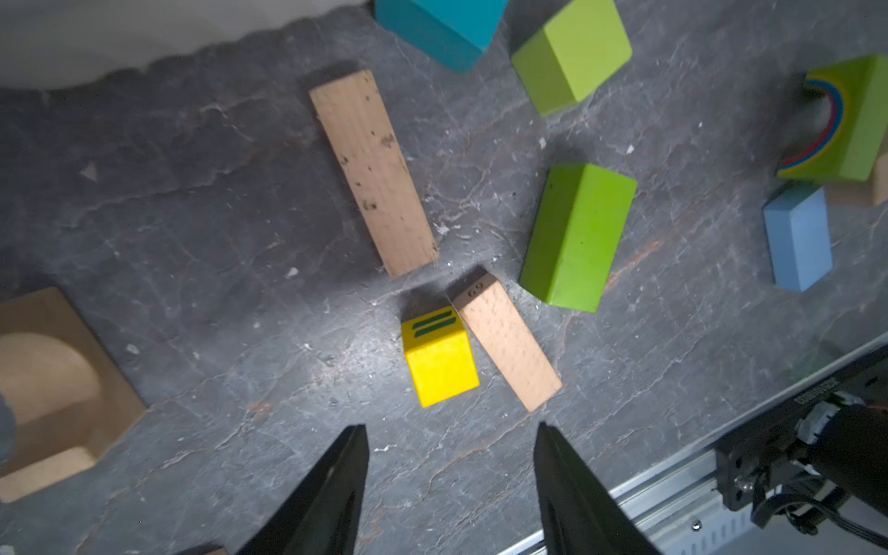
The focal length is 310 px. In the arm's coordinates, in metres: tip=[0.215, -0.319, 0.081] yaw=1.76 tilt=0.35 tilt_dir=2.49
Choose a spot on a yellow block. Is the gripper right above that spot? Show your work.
Yellow block: at (436, 336)
Where the gripper would land: (422, 370)
Offset right in the picture ≈ 0.007 m
Offset up in the picture ≈ 0.013 m
Picture right, in the arm's axes = (cos(yaw), sin(yaw)) = (cos(1.76), sin(1.76)) = (-0.188, 0.982)
Picture up, in the arm's axes = (-sin(yaw), cos(yaw)) = (-0.982, -0.188)
Move = offset right * picture right + offset up * picture up = 0.007 * (-0.188, 0.982) + 0.013 * (-0.982, -0.188) = (-0.014, 0.004) m
New position = tip + move = (0.215, -0.319) + (-0.014, 0.004) = (0.201, -0.315) m
Length of the move = sqrt((-0.014)^2 + 0.004^2) = 0.015 m
Lined up (within 0.02 m)? 0.015 < 0.02, so yes
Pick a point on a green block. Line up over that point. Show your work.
Green block: at (587, 195)
Where the gripper would land: (422, 370)
Offset right in the picture ≈ 0.072 m
Offset up in the picture ≈ 0.069 m
Picture right, in the arm's axes = (cos(yaw), sin(yaw)) = (cos(1.76), sin(1.76)) = (-0.188, 0.982)
Picture up, in the arm's axes = (-sin(yaw), cos(yaw)) = (-0.982, -0.188)
Move = offset right * picture right + offset up * picture up = 0.072 * (-0.188, 0.982) + 0.069 * (-0.982, -0.188) = (-0.081, 0.058) m
New position = tip + move = (0.215, -0.319) + (-0.081, 0.058) = (0.134, -0.261) m
Length of the move = sqrt((-0.081)^2 + 0.058^2) = 0.100 m
Lined up to begin with (within 0.02 m)? 0.100 >= 0.02, so no
